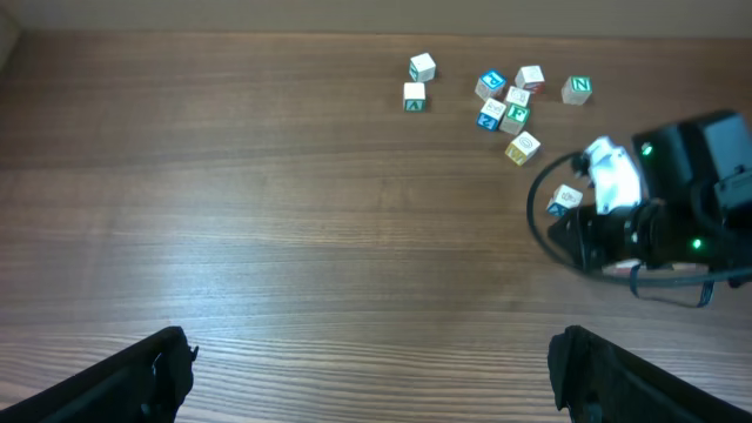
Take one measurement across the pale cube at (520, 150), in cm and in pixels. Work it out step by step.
True span ~ 4.1 cm
Opposite edges: (512, 159), (533, 137)
Apparent span = sqrt((533 - 512)**2 + (159 - 137)**2) = 30 px
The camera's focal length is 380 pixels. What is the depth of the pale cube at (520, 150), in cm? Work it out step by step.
Distance = focal length * true span / apparent span = 380 * 4.1 / 30 = 51.9 cm
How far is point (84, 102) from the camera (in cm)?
59.9
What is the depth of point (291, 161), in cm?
55.5
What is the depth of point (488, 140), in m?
0.567
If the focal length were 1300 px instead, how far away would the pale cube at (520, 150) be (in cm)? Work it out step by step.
Distance = focal length * true span / apparent span = 1300 * 4.1 / 30 = 177.7 cm
